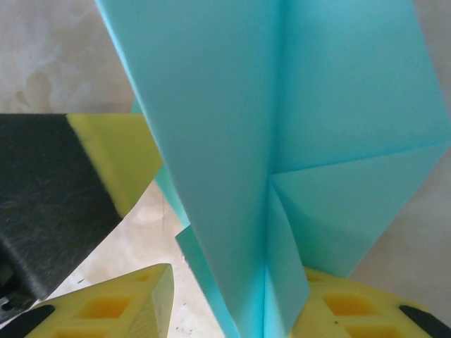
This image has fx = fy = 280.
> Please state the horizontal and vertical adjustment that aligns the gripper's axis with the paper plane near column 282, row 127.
Right by 1.7 centimetres, up by 4.7 centimetres
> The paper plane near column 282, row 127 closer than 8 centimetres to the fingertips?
Yes
